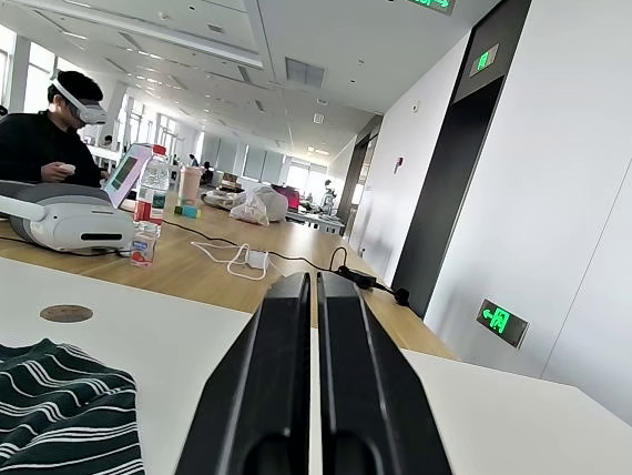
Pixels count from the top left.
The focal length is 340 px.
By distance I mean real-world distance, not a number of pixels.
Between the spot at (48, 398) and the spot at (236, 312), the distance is 27.3 cm.
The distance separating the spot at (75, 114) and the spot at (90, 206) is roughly 113.4 cm.
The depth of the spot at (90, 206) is 58.5 cm.
